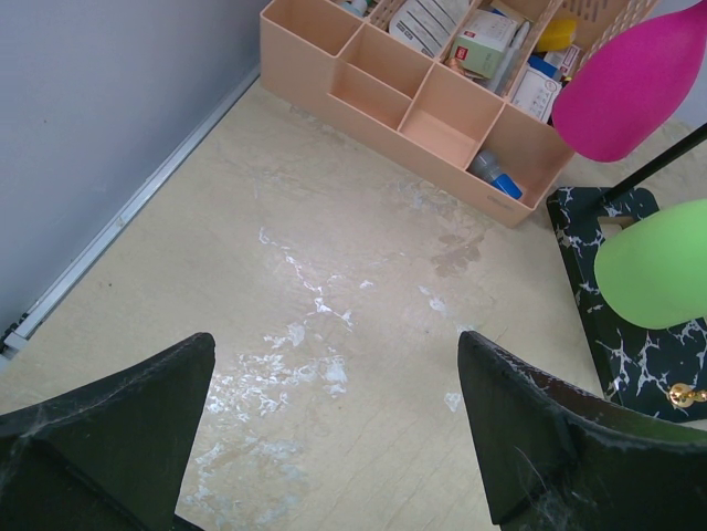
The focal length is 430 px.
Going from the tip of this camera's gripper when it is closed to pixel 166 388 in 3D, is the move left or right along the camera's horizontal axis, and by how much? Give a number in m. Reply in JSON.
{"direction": "left", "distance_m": 0.041}

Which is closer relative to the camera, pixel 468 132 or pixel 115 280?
pixel 115 280

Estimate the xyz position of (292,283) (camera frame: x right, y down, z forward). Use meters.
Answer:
(-0.063, 0.013, 0.402)

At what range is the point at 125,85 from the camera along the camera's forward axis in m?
0.352

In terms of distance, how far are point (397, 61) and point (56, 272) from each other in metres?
0.381

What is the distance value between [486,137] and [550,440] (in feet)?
1.416

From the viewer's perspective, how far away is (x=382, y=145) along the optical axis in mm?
462

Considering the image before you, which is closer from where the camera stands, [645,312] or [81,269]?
[645,312]

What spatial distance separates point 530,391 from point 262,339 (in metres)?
0.315

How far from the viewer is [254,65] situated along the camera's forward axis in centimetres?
49.9

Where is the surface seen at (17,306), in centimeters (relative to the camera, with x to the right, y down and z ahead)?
(-29.0, 3.2, 35.9)

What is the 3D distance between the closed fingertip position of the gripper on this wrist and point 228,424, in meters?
0.246

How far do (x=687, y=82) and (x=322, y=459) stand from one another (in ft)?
1.327

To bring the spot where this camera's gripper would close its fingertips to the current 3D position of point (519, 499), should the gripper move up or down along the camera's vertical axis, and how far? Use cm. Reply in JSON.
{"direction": "down", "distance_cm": 2.6}

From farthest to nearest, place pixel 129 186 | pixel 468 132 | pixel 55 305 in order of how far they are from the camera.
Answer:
pixel 468 132, pixel 129 186, pixel 55 305

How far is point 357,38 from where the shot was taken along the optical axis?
1.375 feet

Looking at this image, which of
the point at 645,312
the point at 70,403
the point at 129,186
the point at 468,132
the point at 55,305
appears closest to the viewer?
the point at 70,403

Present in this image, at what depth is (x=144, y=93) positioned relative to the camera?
0.378 m

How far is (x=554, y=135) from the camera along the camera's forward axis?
0.421 m

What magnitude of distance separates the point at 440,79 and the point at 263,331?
0.301 m

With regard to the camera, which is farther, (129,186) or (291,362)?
(129,186)

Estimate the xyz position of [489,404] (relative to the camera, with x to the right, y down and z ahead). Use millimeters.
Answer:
(35, 36, 114)

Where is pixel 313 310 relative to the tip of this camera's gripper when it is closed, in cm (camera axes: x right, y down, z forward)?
(-3.4, 1.3, 24.9)

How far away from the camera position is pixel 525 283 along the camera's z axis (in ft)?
1.487

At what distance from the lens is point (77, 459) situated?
75 mm

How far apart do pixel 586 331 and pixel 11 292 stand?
53.1cm

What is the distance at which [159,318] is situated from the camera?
36.9 cm
